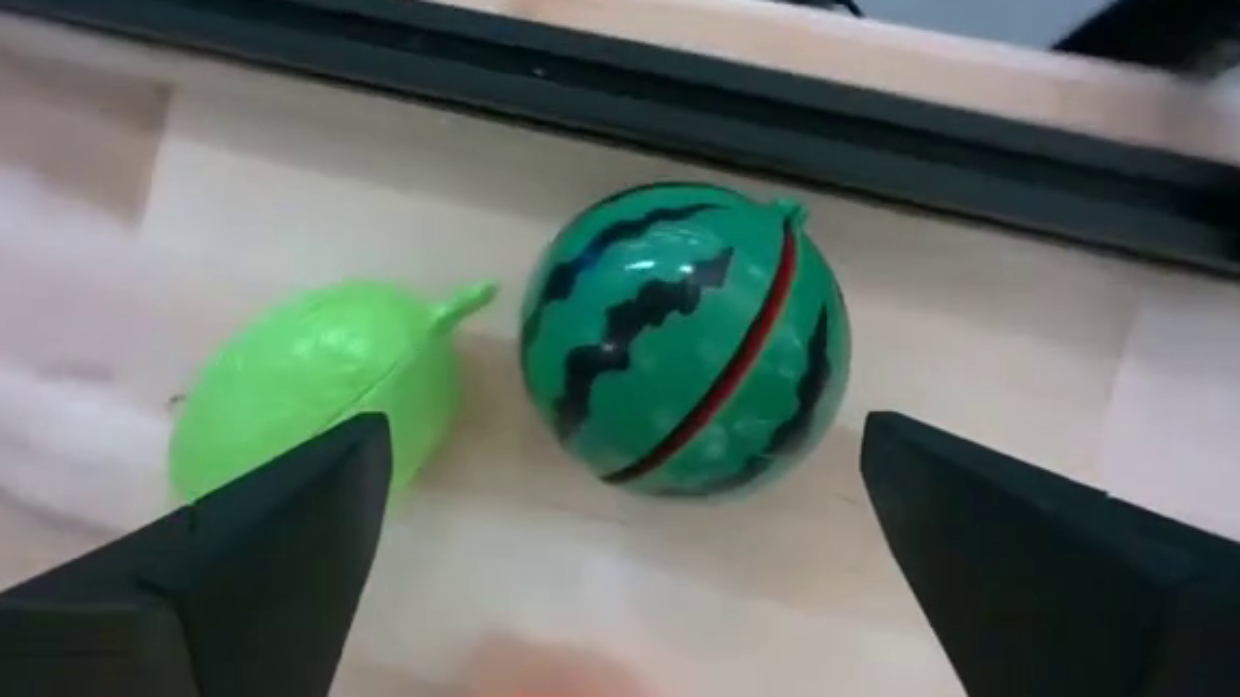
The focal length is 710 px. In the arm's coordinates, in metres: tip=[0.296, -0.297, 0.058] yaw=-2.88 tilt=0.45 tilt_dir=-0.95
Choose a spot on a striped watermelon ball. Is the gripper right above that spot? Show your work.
Striped watermelon ball: at (687, 340)
Where the gripper would land: (656, 432)
Gap right in the picture ≈ 0.006 m
Gap up in the picture ≈ 0.016 m
Picture right, in the arm's axes = (cos(yaw), sin(yaw)) = (cos(-2.88), sin(-2.88)) = (-0.966, -0.259)
Picture up, in the arm's axes = (-sin(yaw), cos(yaw)) = (0.259, -0.966)
Move = gap right × picture right + gap up × picture up = 0.006 × (-0.966, -0.259) + 0.016 × (0.259, -0.966) = (-0.002, -0.017) m
Goal = tip + move = (0.296, -0.297) + (-0.002, -0.017) = (0.294, -0.314) m
Length of the move = √((-0.002)² + (-0.017)²) = 0.017 m
Lined up (within 0.02 m)? 0.017 < 0.02, so yes
